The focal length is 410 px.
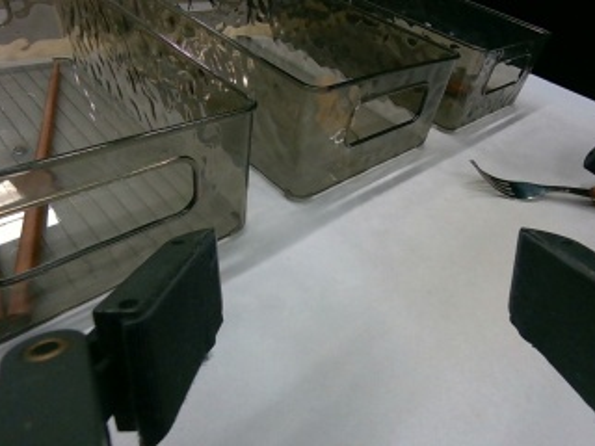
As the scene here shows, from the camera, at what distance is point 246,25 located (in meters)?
0.45

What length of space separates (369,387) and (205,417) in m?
0.07

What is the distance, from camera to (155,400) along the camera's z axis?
0.07 meters

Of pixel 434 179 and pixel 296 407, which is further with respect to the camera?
pixel 434 179

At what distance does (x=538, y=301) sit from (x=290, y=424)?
10.9 centimetres

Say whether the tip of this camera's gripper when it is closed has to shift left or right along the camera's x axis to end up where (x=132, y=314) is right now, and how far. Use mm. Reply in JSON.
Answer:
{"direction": "left", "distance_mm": 46}

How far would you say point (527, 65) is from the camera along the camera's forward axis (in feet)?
1.27

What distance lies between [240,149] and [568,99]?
48.1 centimetres

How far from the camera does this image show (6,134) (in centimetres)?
27.0

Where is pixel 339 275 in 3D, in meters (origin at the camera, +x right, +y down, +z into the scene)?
(0.023, 0.028, 0.216)

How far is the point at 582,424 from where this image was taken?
0.17m

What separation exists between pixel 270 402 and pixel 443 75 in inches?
9.59

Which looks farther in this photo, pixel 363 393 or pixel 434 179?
pixel 434 179

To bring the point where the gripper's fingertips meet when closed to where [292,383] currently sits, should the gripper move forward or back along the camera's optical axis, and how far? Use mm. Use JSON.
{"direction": "forward", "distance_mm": 55}

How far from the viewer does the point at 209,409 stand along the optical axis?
0.514 feet

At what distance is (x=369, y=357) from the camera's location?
180mm

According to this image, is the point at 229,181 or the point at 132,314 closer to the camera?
the point at 132,314

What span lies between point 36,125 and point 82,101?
42mm

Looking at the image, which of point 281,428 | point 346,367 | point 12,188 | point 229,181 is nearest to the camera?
point 12,188

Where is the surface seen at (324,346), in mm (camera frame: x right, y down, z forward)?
(13, 56, 182)

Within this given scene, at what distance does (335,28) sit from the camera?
0.36 meters

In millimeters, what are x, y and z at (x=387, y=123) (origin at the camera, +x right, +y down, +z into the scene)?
(78, -86, 343)

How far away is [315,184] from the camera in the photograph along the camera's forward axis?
0.839 feet

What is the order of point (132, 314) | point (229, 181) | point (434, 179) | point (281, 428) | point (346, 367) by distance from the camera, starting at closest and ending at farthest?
point (132, 314)
point (281, 428)
point (346, 367)
point (229, 181)
point (434, 179)

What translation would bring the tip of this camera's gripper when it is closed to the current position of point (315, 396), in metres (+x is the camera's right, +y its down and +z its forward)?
(-0.012, 0.063, 0.052)

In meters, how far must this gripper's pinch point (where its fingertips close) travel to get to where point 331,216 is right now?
0.14

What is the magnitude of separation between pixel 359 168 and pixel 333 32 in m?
0.16
